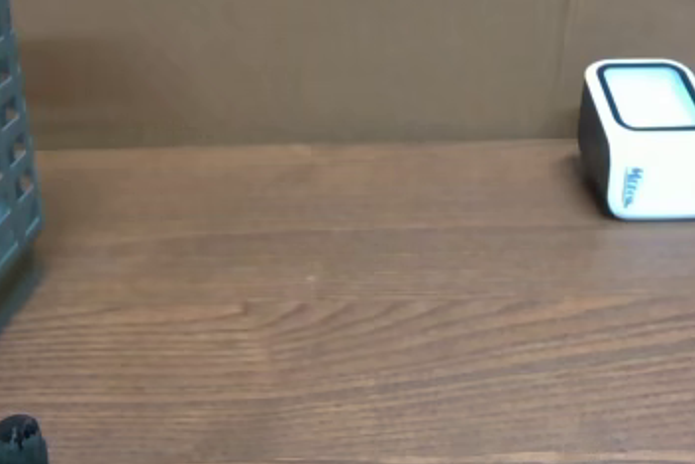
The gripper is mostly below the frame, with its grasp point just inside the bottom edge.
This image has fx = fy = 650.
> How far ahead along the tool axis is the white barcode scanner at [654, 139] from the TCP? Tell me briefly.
Around 14.7 inches forward.
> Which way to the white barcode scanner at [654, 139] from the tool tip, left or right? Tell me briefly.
Right, no doubt.
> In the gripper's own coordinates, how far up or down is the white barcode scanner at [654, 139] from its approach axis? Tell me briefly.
Shift 3.0 inches down.
